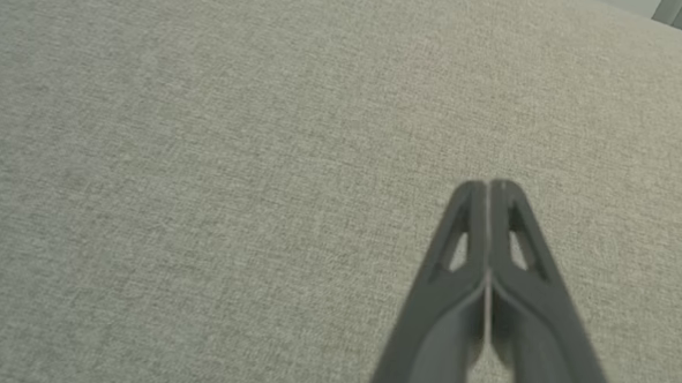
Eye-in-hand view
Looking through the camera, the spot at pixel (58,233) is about 0.201 m away.
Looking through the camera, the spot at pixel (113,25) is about 0.273 m away.
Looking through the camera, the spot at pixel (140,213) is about 0.208 m away.
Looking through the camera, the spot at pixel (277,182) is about 0.223 m away.
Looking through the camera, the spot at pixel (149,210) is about 0.210 m away.
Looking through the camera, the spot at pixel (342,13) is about 0.308 m away.
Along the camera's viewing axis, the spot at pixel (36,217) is 0.203 m out.
